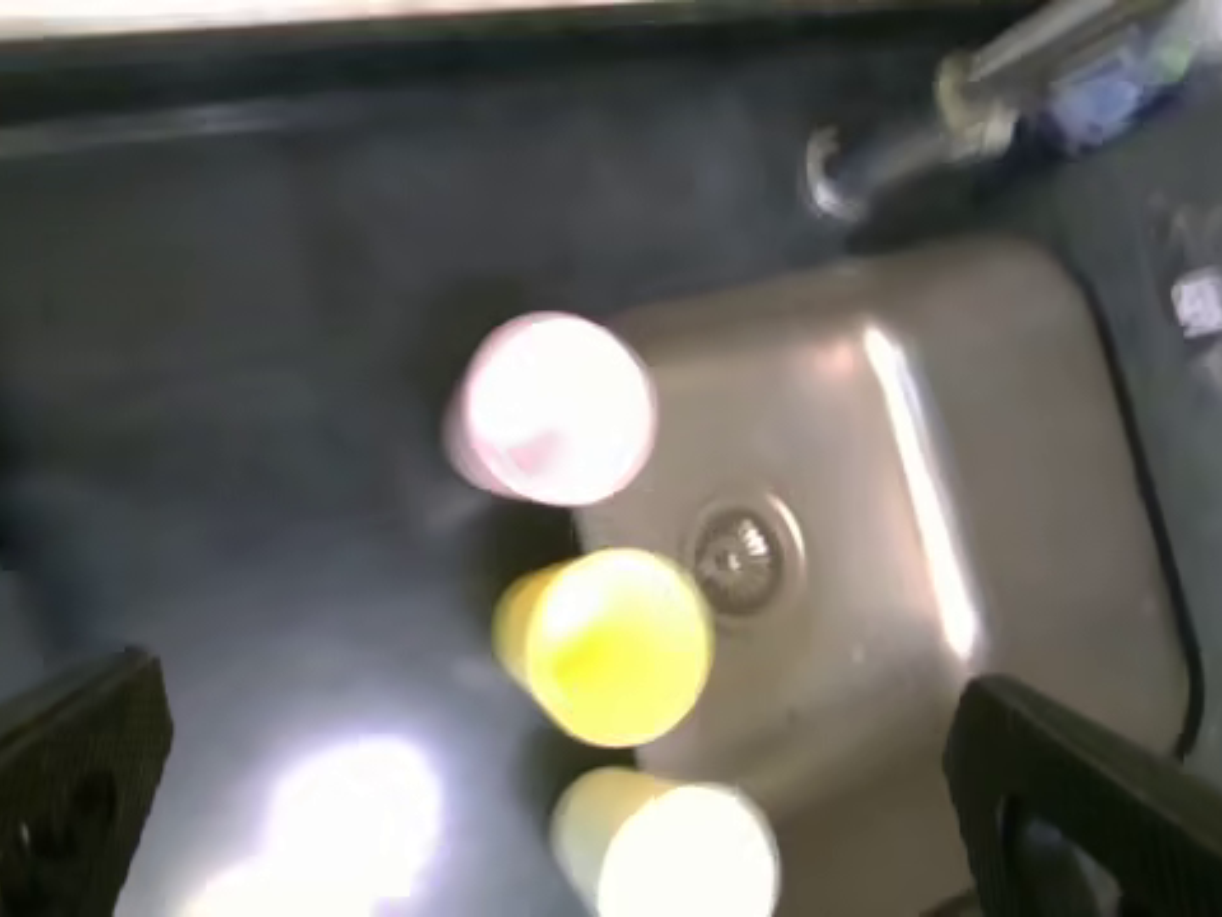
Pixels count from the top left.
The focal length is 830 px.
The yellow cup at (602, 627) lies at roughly 35.9 cm from the camera.
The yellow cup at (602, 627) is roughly 7.7 cm across.
